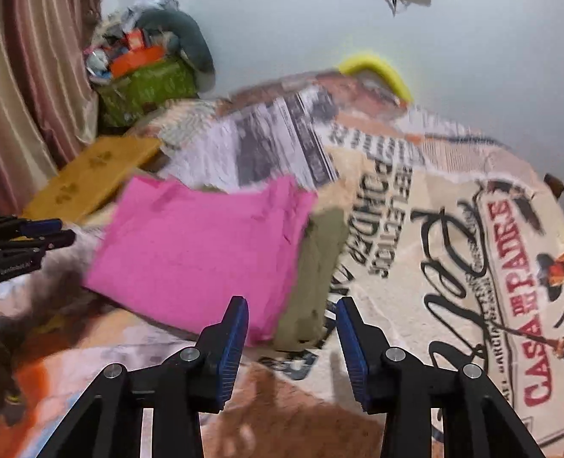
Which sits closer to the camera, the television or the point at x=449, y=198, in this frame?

not found

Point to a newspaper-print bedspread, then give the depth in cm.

x=469, y=223, 26.5 cm

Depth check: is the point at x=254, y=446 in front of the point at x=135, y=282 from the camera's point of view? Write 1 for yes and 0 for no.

1

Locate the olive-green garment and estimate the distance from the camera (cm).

x=319, y=274, 20.8 cm

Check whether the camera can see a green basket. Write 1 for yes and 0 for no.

1

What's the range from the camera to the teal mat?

not in this picture

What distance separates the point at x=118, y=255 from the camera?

roughly 24.9 cm

